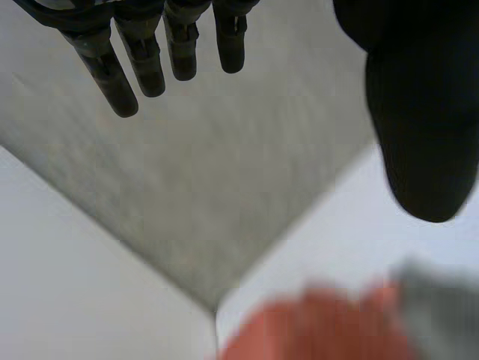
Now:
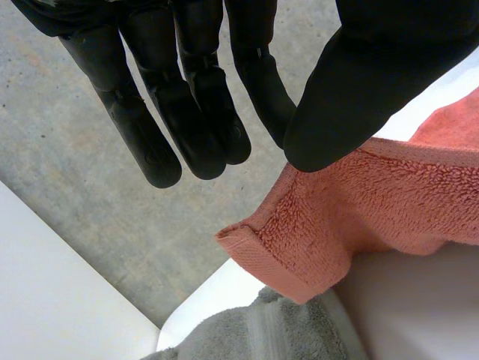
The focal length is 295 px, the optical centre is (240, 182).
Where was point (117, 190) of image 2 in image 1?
[160, 174]
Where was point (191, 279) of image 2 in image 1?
[244, 265]
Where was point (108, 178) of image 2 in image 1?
[149, 161]
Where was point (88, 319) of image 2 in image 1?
[150, 317]
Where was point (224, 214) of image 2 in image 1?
[277, 194]
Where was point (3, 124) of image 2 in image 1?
[28, 104]
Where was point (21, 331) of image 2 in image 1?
[93, 340]
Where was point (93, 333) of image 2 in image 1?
[158, 333]
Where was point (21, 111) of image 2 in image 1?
[46, 89]
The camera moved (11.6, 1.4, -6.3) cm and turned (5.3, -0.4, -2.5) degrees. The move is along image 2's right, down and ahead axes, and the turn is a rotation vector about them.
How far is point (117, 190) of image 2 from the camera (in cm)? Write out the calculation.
Match in image 1: (160, 174)
Lens distortion: small
Without the rotation = (160, 174) rotated by (-5.3, 0.4, 2.5) degrees = (162, 198)
Parallax in x = 162 - 117 = 45 px
Pixels from centre = 162 - 240 = -78 px
Depth = (focal length * move right - pixels from centre * move ahead) / parallax = (295 * 11.6 - (-78) * (-6.3)) / 45 = (3422 - 491.4) / 45 = 2930.6 / 45 = 65.1 cm
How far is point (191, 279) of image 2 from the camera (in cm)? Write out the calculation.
Match in image 1: (244, 265)
Lens distortion: small
Without the rotation = (244, 265) rotated by (-5.3, 0.4, 2.5) degrees = (242, 295)
Parallax in x = 242 - 191 = 51 px
Pixels from centre = 242 - 240 = 2 px
Depth = (focal length * move right - pixels from centre * move ahead) / parallax = (295 * 11.6 - 2 * (-6.3)) / 51 = (3422 - (-12.6)) / 51 = 3434.6 / 51 = 67.3 cm
